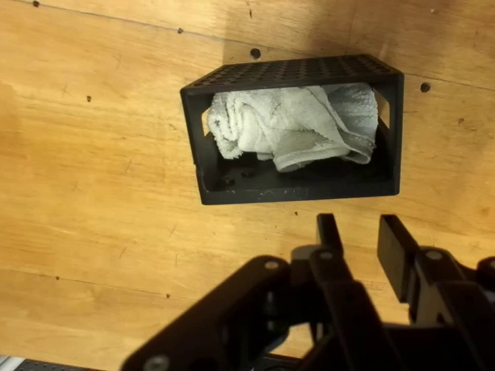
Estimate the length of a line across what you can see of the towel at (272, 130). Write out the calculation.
Actual size ≈ 11.8 cm
Edges: (213, 135), (377, 123)
Size in pixels = √((377 - 213)² + (135 - 123)²) = 164 px
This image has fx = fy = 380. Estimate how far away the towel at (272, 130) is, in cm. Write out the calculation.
Depth = focal length · actual size / size in pixels = 380 · 11.8 / 164 = 27.3 cm
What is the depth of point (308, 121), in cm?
26.2
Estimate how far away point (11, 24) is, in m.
0.342
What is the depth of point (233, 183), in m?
0.267
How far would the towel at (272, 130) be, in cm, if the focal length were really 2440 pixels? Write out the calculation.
Depth = focal length · actual size / size in pixels = 2440 · 11.8 / 164 = 175.6 cm
